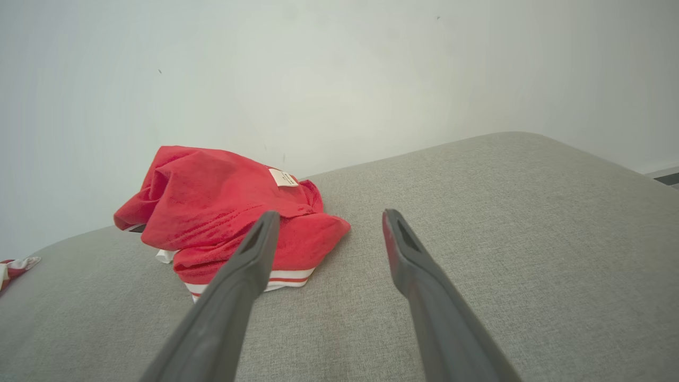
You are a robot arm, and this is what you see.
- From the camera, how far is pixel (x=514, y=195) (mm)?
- 276 mm or so.
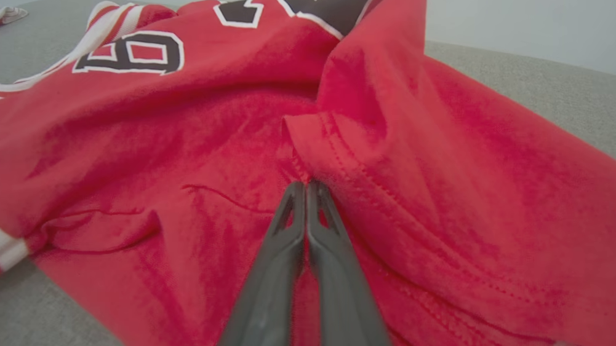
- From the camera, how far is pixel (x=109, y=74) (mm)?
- 147 mm or so.
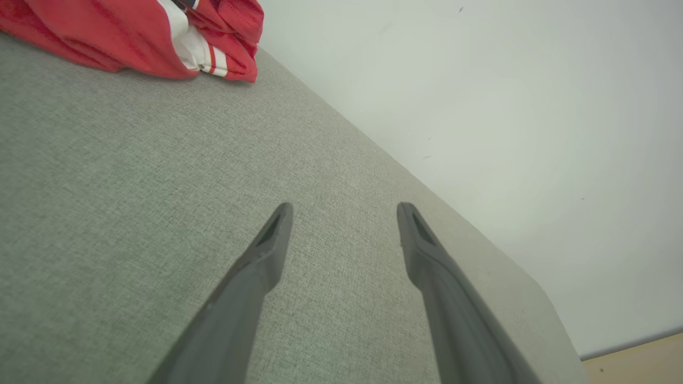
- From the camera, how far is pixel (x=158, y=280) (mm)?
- 134 mm or so.
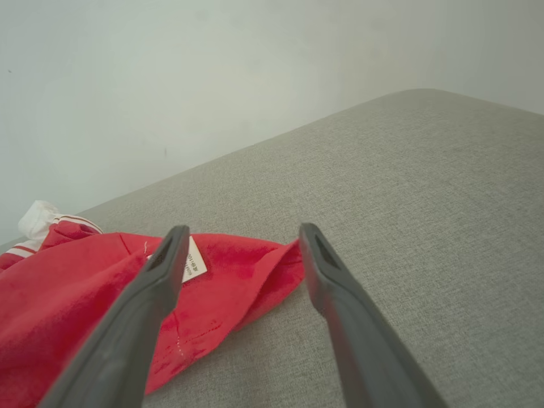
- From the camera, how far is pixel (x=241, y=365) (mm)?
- 154 mm or so.
